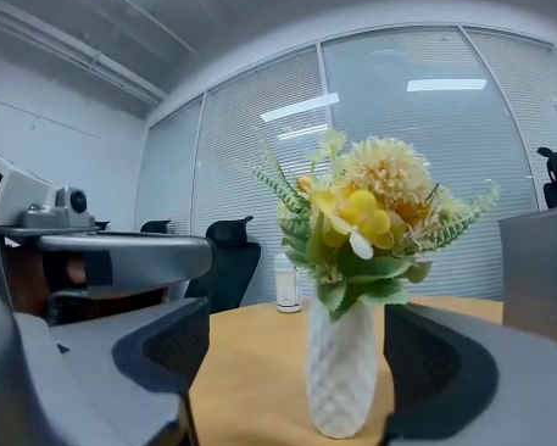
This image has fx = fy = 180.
From this vantage point, how far off is the vase at pixel (340,375)? Give it in m.
0.13 meters.
quick check: the spot at (171,129) or the spot at (215,135) closer to cam?
The spot at (215,135).
Is the distance from the camera to the spot at (268,109) smaller than the distance from the camera to the spot at (379,115)?
No.
Give the depth of the spot at (254,185) relative to the camera. Give it in m.
1.10 meters.
Which is more close to camera, the spot at (170,227) or the spot at (173,100)?
The spot at (170,227).
distance the spot at (215,135) and the vase at pixel (340,375)
Give it in m.
1.53 meters.
What's the 3D distance the spot at (170,227) to the spot at (379,115)? Give it in m.
1.70 meters.
